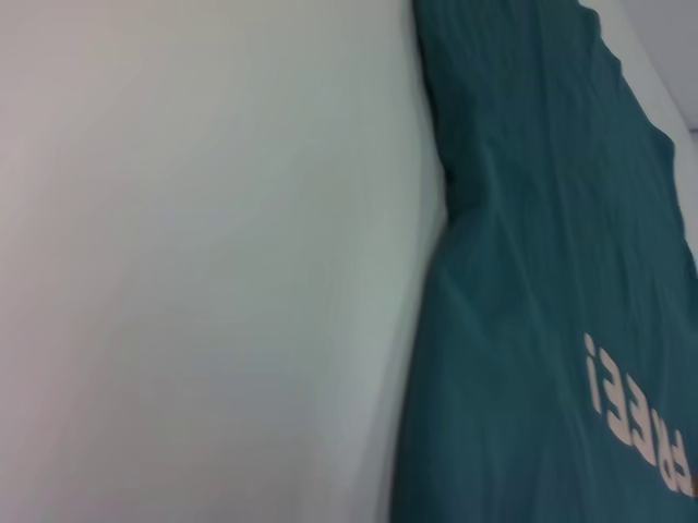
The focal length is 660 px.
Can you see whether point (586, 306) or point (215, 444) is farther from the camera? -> Point (586, 306)
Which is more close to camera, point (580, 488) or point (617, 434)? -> Point (580, 488)
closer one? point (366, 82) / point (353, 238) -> Point (353, 238)
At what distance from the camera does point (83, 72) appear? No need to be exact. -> 16 cm
